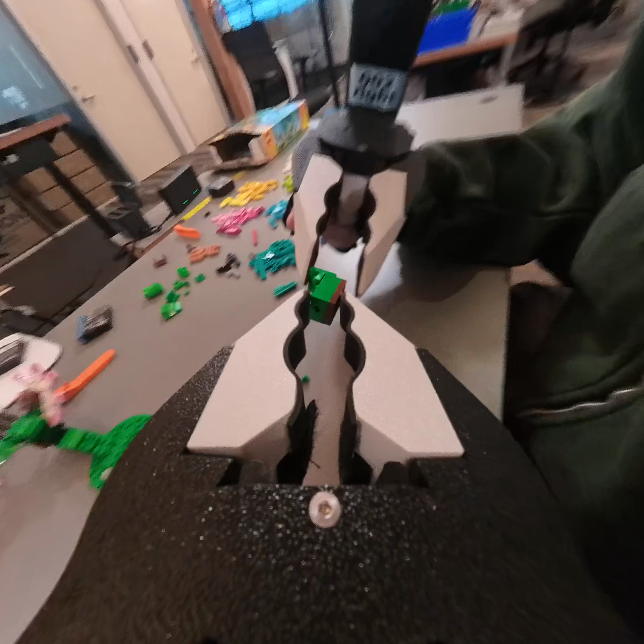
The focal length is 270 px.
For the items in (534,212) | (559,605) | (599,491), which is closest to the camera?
(559,605)

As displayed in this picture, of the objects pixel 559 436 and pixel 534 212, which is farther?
pixel 534 212

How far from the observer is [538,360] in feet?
0.782

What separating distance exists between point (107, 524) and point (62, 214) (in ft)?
14.362

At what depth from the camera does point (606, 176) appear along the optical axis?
0.207 m

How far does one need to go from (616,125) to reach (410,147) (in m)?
0.140

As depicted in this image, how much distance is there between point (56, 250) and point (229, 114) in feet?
18.428

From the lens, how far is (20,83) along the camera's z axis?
2.622 metres

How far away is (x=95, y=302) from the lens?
43.4 centimetres

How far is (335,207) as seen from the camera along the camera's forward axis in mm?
226

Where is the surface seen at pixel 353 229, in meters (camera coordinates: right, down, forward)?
(0.028, -0.082, 0.240)

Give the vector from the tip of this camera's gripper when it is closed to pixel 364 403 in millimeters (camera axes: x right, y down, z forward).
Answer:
(11, 38, -77)

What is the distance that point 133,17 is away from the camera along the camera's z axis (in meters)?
3.271

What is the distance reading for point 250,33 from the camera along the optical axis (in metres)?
2.182

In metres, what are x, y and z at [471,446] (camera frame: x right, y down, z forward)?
(0.036, 0.030, 0.064)

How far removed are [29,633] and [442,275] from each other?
1.055 ft

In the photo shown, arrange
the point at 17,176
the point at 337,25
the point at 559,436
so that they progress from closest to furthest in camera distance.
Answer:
the point at 559,436 < the point at 17,176 < the point at 337,25

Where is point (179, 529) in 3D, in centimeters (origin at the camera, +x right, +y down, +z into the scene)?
(-2.5, 3.6, 4.7)

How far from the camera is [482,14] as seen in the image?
1628mm

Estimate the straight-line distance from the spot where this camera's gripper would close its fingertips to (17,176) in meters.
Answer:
1.820

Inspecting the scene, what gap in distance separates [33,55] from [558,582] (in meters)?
4.711

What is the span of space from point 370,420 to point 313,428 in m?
0.160

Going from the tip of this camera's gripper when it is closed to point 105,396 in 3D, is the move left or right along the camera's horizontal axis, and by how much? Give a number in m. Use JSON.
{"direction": "left", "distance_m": 0.236}

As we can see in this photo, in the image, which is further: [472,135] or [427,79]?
[427,79]

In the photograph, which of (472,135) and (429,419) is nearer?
(429,419)

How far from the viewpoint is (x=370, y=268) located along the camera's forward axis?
16.3cm

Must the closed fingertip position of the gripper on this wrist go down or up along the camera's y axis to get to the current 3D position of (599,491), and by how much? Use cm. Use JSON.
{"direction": "down", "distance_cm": 10.4}
